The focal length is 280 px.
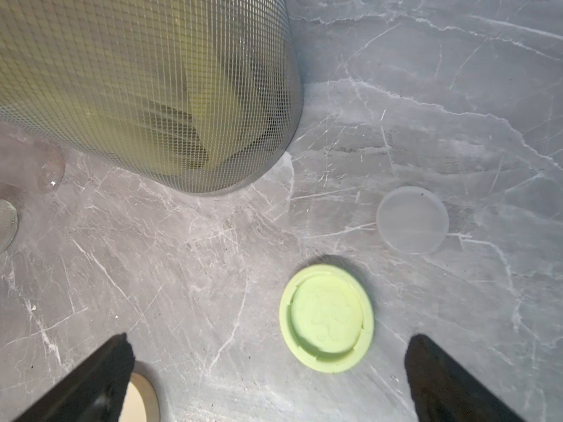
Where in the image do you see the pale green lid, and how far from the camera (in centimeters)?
[326,320], 25.8 centimeters

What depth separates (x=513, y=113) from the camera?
25.3 cm

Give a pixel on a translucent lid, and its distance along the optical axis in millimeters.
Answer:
[412,219], 246 millimeters

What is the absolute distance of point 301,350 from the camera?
25.2 cm

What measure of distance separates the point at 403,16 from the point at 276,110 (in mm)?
185

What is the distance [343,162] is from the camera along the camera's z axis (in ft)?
0.941

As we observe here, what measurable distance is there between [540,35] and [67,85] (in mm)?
381

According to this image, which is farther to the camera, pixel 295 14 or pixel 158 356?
pixel 295 14

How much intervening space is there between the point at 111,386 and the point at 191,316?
0.219 meters

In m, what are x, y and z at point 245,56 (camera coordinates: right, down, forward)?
(-0.025, -0.101, 0.190)

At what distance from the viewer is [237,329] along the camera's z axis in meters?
0.279

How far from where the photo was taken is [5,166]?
44.4 cm

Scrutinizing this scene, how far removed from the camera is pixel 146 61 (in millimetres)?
146

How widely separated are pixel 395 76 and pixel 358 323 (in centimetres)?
22.9

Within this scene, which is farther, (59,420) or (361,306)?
(361,306)

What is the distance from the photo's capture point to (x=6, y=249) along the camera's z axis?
39.7 centimetres

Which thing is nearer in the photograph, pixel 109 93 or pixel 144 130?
pixel 109 93

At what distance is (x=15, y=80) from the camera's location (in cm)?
12.3

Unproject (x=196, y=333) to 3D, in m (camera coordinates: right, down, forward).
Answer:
(-0.086, 0.114, 0.289)
